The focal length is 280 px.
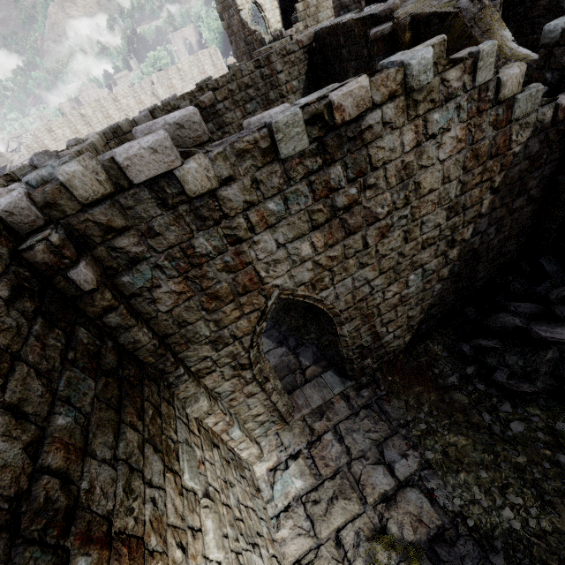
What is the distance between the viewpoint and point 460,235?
5.90 m

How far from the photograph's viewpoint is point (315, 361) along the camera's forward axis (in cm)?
844

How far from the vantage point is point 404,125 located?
162 inches

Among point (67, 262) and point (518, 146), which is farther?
point (518, 146)

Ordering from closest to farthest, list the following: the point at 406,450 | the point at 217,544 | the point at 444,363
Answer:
the point at 217,544 < the point at 406,450 < the point at 444,363

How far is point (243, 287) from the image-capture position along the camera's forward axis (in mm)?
4438

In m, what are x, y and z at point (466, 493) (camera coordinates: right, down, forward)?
(3.51, 4.02, 5.39)

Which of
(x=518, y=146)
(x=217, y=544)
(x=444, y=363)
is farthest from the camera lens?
(x=444, y=363)

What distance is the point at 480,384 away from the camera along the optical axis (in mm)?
6457

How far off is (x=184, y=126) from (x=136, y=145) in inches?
29.8

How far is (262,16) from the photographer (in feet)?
69.9

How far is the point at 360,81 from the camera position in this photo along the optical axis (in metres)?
3.46

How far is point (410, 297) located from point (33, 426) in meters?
6.52

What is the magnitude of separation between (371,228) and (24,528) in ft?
16.4

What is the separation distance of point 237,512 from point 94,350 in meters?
3.76

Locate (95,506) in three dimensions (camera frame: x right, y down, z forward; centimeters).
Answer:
(-152, 182, 229)

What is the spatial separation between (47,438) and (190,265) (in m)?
2.32

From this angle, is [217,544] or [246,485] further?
[246,485]

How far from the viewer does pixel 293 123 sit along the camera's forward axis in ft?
11.1

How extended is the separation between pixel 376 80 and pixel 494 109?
2405 mm

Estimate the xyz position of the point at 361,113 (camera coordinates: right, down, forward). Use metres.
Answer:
(1.04, -2.22, 3.71)

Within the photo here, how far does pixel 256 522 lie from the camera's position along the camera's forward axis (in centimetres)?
532

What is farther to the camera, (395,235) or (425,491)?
(425,491)
